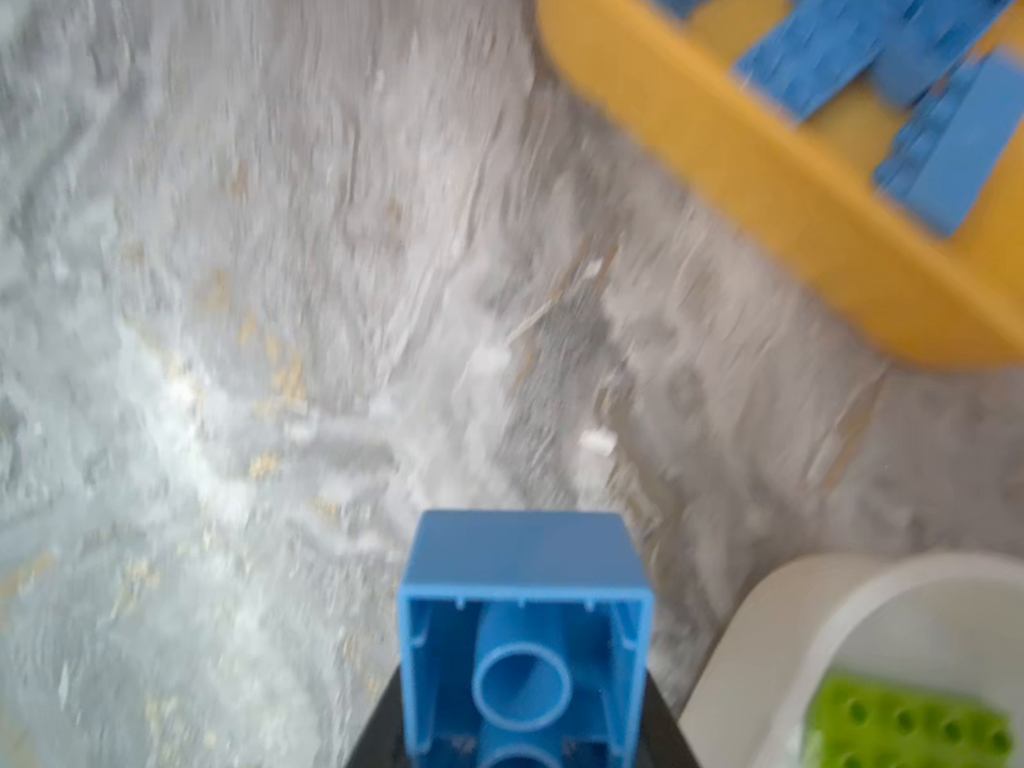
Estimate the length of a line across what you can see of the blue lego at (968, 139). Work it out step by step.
Actual size ≈ 3.2 cm
Edge pixels: (917, 108), (999, 158)
Size in the image = √((999 - 917)² + (158 - 108)²) = 96 px
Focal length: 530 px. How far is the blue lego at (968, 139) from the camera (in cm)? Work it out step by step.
Depth = focal length × actual size / size in the image = 530 × 3.2 / 96 = 17.7 cm
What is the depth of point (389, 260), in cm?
20.6
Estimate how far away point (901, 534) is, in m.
0.199
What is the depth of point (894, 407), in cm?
20.4
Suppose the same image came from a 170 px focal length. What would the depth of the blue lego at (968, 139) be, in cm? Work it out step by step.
Depth = focal length × actual size / size in the image = 170 × 3.2 / 96 = 5.7 cm
